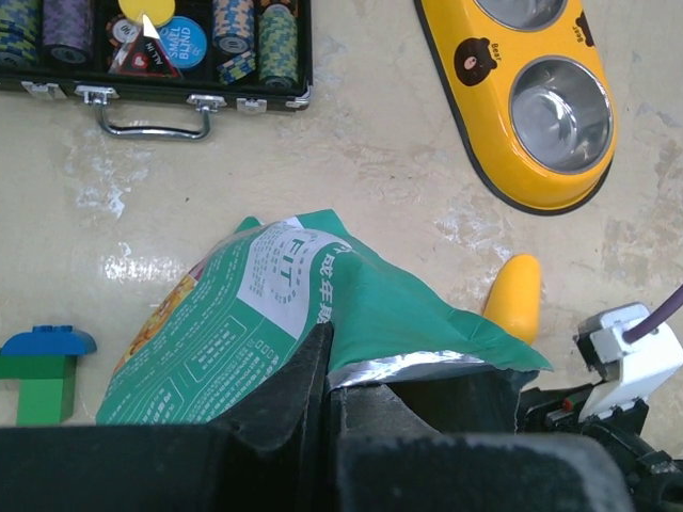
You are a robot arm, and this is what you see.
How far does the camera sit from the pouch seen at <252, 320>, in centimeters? 20 cm.
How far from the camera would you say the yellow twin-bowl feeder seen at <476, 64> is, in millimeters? 500 mm.
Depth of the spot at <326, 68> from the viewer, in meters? 0.50 m.
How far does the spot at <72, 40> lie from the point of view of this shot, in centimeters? 41 cm.
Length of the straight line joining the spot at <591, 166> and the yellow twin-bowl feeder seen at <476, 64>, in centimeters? 18 cm.
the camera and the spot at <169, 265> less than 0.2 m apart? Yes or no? No.
